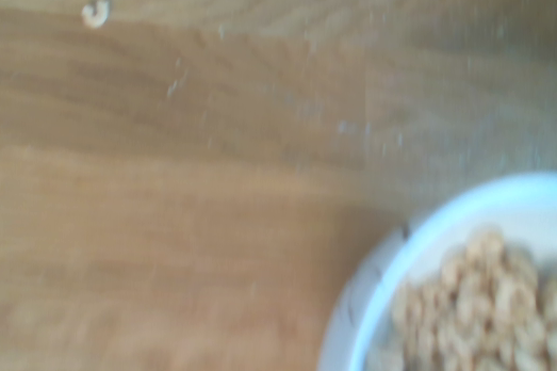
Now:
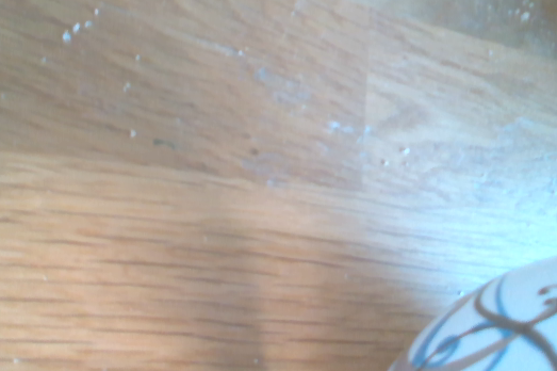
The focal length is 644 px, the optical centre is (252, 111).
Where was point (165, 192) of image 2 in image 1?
[231, 174]
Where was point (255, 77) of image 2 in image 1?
[284, 101]
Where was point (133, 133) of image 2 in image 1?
[210, 142]
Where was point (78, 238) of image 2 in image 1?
[183, 201]
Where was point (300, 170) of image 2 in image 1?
[319, 156]
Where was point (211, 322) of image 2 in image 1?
[265, 249]
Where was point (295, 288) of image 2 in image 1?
[320, 229]
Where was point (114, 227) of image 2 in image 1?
[203, 195]
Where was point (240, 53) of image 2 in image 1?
[273, 88]
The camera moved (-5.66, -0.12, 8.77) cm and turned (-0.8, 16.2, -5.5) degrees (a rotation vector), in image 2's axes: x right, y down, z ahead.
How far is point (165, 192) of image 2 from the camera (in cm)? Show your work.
Match in image 1: (231, 174)
Lens distortion: small
Without the rotation = (231, 174) rotated by (0.8, -16.2, 5.5) degrees = (36, 156)
Shift in x = 36 - 165 = -129 px
Pixels from centre = 36 - 252 = -216 px
Depth = (focal length × move right - pixels from centre × move ahead) / shift = (644 × (-5.66) - (-216) × 8.77) / (-129) = (-3645.04 - (-1894.32)) / (-129) = -1750.72 / (-129) = 13.6 cm
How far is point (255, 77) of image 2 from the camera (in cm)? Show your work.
Match in image 1: (284, 101)
Lens distortion: small
Without the rotation = (284, 101) rotated by (0.8, -16.2, 5.5) degrees = (101, 86)
Shift in x = 101 - 255 = -154 px
Pixels from centre = 101 - 252 = -151 px
Depth = (focal length × move right - pixels from centre × move ahead) / shift = (644 × (-5.66) - (-151) × 8.77) / (-154) = (-3645.04 - (-1324.27)) / (-154) = -2320.77 / (-154) = 15.1 cm
